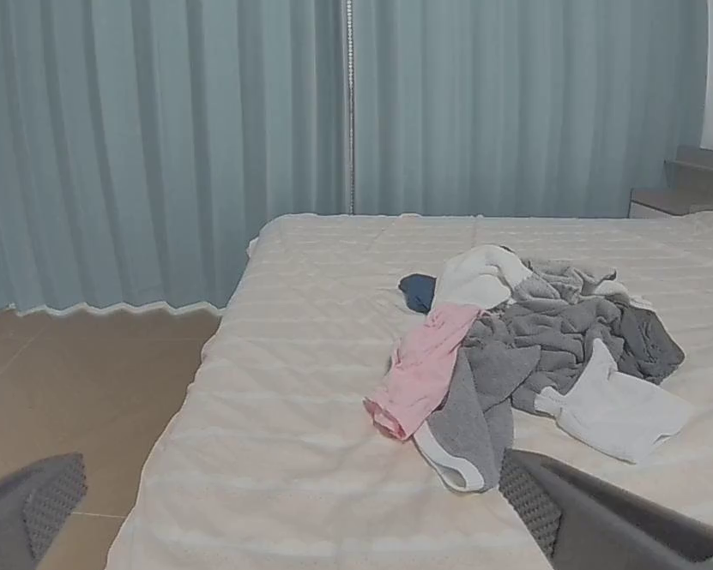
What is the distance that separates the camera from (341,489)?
0.433 metres

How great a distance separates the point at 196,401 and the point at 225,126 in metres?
1.191

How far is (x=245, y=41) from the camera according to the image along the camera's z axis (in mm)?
1367

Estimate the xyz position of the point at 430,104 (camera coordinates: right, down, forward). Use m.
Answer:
(0.282, -0.653, 1.544)

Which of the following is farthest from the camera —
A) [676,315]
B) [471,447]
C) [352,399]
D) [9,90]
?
[9,90]

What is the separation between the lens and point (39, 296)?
1606 millimetres

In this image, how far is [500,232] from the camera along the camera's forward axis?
132.2 centimetres

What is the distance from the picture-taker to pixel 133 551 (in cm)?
33.3

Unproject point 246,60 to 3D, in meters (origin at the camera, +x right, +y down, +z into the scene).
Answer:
(-0.370, -0.784, 1.394)

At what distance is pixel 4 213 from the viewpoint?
1.431 meters

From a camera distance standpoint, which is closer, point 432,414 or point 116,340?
point 432,414

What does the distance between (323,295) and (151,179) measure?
1039 millimetres

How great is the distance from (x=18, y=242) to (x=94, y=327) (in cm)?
49.2

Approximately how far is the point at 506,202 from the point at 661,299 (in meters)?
0.945

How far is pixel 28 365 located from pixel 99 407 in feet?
1.329

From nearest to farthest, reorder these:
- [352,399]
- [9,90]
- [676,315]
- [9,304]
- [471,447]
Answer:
[471,447]
[352,399]
[676,315]
[9,90]
[9,304]

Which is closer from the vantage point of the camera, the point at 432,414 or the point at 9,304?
the point at 432,414

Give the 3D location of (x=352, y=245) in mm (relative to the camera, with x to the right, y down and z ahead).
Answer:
(-10, -104, 1178)

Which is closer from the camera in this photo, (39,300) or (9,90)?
(9,90)

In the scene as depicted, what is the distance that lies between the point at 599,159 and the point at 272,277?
60.50 inches

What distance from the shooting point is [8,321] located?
1.517m

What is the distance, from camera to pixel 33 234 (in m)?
1.496

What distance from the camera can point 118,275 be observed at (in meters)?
1.657
